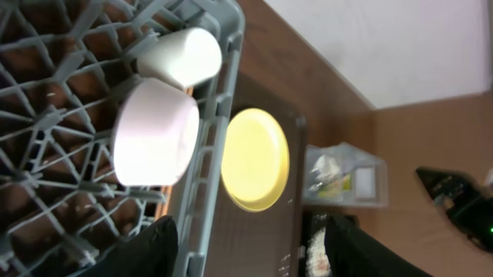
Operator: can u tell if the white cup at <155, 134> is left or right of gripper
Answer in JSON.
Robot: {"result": "left"}
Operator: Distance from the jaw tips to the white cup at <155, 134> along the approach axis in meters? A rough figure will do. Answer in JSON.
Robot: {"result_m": 0.13}
